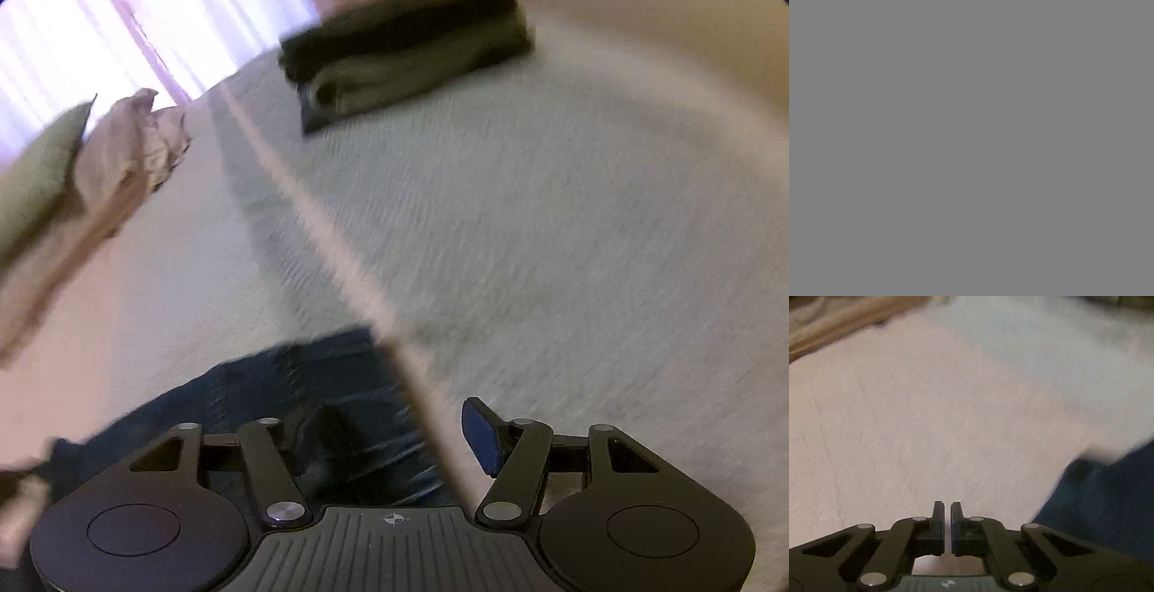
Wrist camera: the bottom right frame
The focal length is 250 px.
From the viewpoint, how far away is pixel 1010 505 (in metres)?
0.176

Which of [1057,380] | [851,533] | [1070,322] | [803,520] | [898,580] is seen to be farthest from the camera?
[1070,322]

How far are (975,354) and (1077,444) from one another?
18.3cm

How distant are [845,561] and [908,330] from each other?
16.36 inches

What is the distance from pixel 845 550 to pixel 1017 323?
1.321 ft

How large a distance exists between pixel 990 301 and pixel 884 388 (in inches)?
12.46

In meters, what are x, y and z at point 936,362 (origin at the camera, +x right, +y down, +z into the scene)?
(-0.045, -0.106, 0.315)

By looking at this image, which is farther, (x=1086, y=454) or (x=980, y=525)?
(x=1086, y=454)

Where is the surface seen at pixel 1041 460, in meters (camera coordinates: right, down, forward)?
(0.057, 0.013, 0.199)

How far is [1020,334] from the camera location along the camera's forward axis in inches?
13.72

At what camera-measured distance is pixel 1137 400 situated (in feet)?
0.779

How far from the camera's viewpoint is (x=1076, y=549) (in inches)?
3.11

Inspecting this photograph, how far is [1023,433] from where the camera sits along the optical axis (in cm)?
22.1

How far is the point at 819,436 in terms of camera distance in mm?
248

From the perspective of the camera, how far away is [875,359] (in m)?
0.345

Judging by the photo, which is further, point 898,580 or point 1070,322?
point 1070,322

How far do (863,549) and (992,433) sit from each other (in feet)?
0.536

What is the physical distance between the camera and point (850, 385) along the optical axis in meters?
0.307

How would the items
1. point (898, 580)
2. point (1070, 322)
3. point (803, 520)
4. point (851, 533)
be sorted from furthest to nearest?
point (1070, 322) > point (803, 520) > point (851, 533) > point (898, 580)

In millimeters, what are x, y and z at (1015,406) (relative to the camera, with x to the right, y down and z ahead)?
(43, -36, 244)

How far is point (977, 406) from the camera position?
9.82 inches
